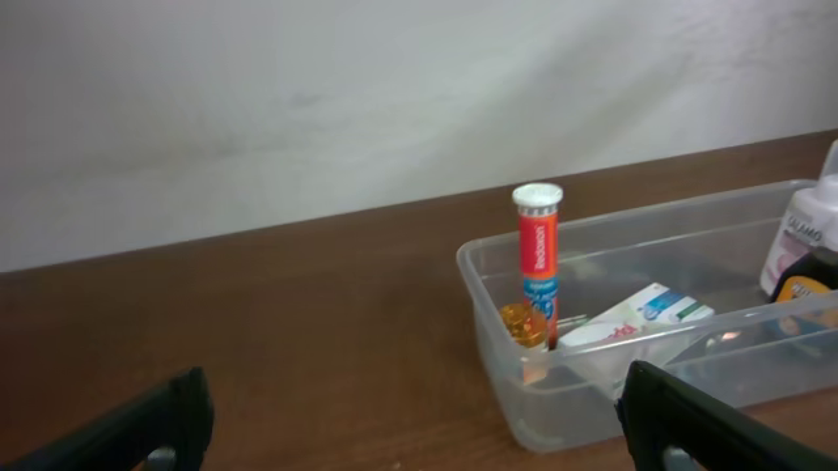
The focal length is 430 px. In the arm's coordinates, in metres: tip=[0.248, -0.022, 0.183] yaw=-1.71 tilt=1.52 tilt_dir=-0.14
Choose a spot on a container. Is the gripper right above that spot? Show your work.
Container: pixel (690, 244)
Spot straight below the gripper: below the image
Gap right in the image: about 0.226 m
Gap up in the image: about 0.254 m
Image right, in the arm's axes = (cos(yaw), sin(yaw)) = (cos(-1.71), sin(-1.71)) = (-0.139, -0.990)
Image up, in the arm's axes = (-sin(yaw), cos(yaw)) = (0.990, -0.139)
Move = gap right * image right + gap up * image up = 0.226 * (-0.139, -0.990) + 0.254 * (0.990, -0.139) = (0.220, -0.259) m
New position = tip + move = (0.248, -0.022) + (0.220, -0.259) = (0.468, -0.281) m
Length of the move = sqrt(0.220^2 + (-0.259)^2) = 0.340 m
Lined up (within 0.02 m)? 0.340 >= 0.02, so no
